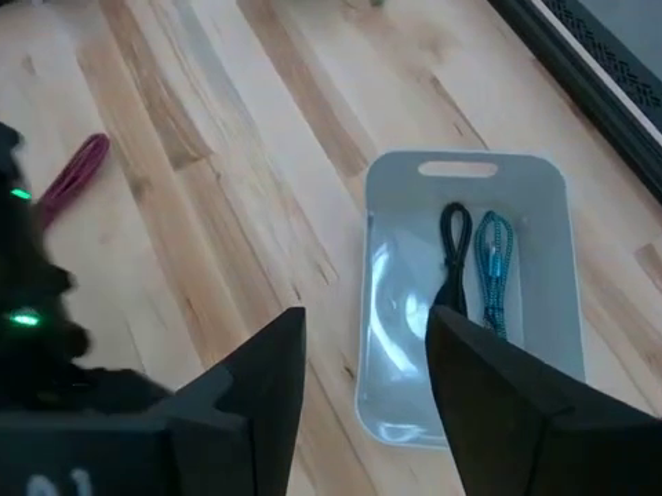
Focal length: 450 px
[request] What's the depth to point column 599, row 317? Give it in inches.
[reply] Around 14.0 inches.
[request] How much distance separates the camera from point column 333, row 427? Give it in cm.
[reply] Around 33.8 centimetres.
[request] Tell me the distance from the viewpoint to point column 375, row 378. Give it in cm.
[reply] Around 34.6 centimetres.
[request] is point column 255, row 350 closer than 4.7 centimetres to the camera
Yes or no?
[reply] No.
